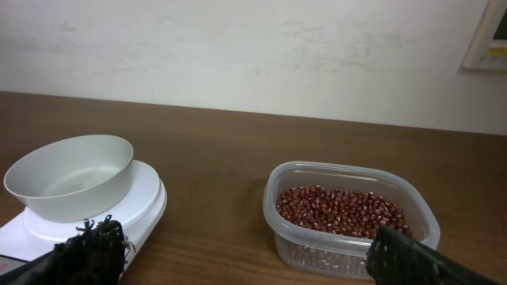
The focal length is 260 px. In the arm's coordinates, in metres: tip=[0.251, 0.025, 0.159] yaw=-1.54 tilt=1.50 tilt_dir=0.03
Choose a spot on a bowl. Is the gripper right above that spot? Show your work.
Bowl: pixel (69, 179)
Going straight down, the gripper lands: below the picture
Error right in the picture ≈ -0.227 m
Error up in the picture ≈ 0.190 m
Picture right, in the arm's axes = (cos(yaw), sin(yaw)) = (cos(-1.54), sin(-1.54)) = (0.031, -1.000)
Picture up, in the arm's axes = (-sin(yaw), cos(yaw)) = (1.000, 0.031)
Move = error right · picture right + error up · picture up = -0.227 · (0.031, -1.000) + 0.190 · (1.000, 0.031) = (0.183, 0.233) m
Goal = tip + move = (0.251, 0.025) + (0.183, 0.233) = (0.434, 0.258) m
Length of the move = √(0.183² + 0.233²) = 0.296 m
Lined up (within 0.02 m)? 0.296 ≥ 0.02, so no
